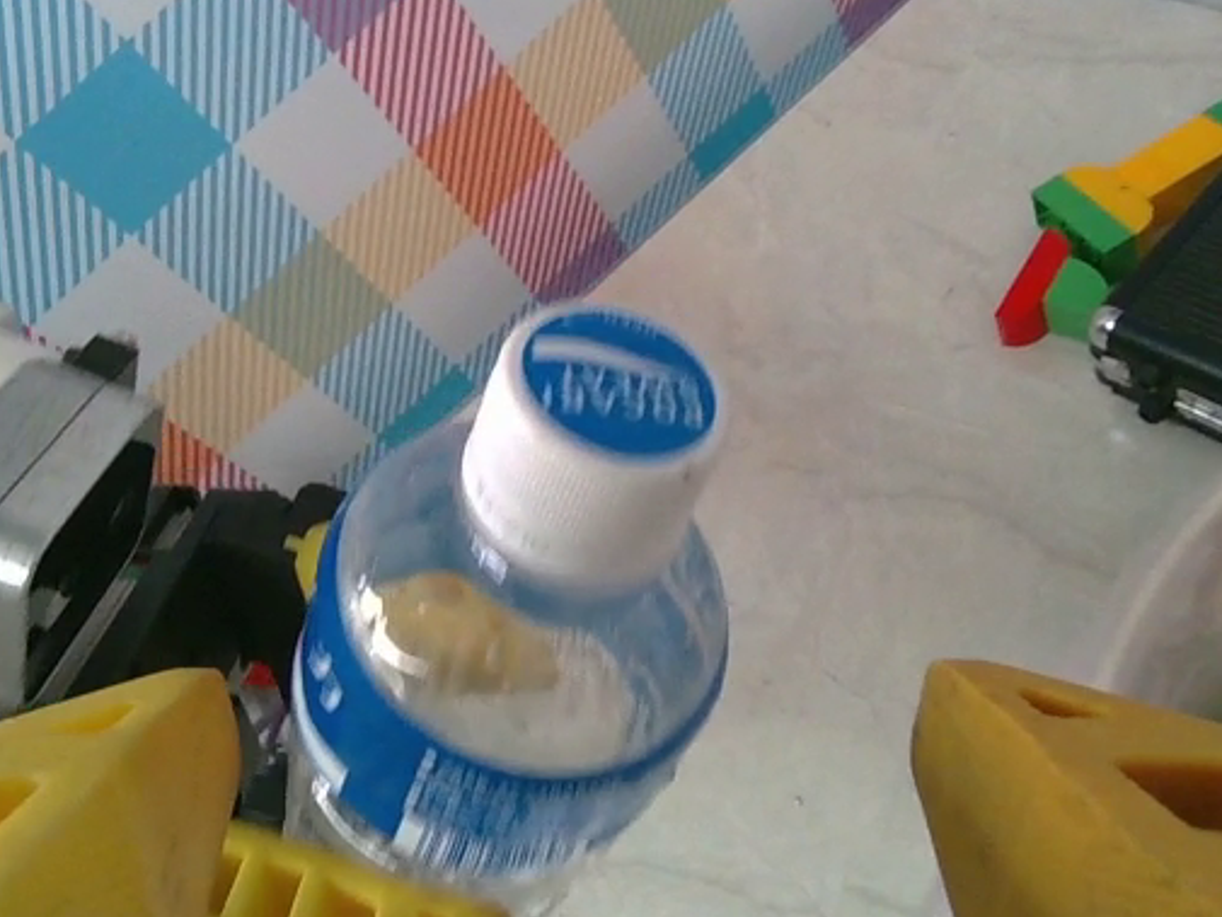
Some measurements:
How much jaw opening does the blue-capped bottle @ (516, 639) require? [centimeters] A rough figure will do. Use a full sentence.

Side to side, the width of the blue-capped bottle @ (516, 639) is about 6 centimeters.

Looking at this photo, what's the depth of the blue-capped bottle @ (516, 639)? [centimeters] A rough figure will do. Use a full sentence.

Relative to the camera, the blue-capped bottle @ (516, 639) sits at a depth of 13 centimeters.

